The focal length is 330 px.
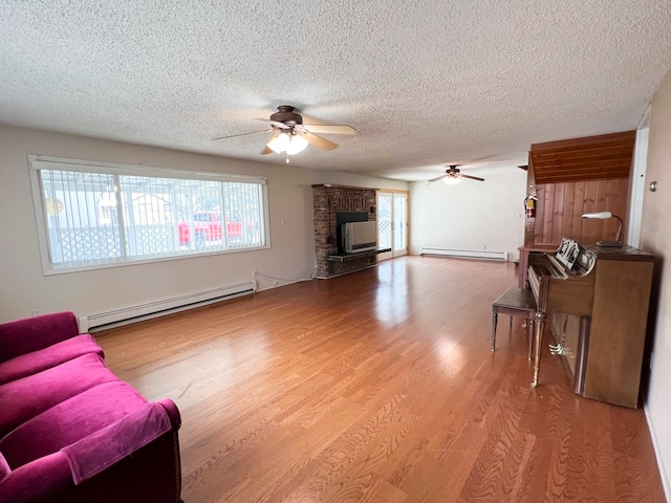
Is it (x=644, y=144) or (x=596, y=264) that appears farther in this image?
(x=644, y=144)

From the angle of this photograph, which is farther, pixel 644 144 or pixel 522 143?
pixel 522 143

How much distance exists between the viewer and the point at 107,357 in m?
3.04

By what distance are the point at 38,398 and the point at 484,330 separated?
3677 mm

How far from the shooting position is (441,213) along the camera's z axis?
9.02 m

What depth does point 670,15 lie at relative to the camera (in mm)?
1471

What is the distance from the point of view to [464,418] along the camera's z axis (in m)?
2.07

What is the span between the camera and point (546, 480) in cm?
158

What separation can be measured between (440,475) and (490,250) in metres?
7.59

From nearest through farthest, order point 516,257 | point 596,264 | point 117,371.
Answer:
point 596,264 < point 117,371 < point 516,257

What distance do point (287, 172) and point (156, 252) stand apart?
2.64 m

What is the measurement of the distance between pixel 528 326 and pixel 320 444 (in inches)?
112

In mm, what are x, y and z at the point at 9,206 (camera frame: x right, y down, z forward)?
(-3167, -434, 3162)

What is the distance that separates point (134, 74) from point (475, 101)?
2.45m

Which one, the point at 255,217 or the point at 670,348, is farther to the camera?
the point at 255,217

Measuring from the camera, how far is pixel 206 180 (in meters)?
4.72

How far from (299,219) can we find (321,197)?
2.03 ft

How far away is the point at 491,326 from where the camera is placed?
12.1ft

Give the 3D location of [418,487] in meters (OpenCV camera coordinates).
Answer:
(0.40, 1.14, 1.56)

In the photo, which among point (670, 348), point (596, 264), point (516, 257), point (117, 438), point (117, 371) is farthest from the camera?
point (516, 257)

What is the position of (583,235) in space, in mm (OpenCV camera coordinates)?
(3418, -224, 4480)

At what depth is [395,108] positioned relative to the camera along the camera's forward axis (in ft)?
9.05

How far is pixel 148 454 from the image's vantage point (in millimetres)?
1269
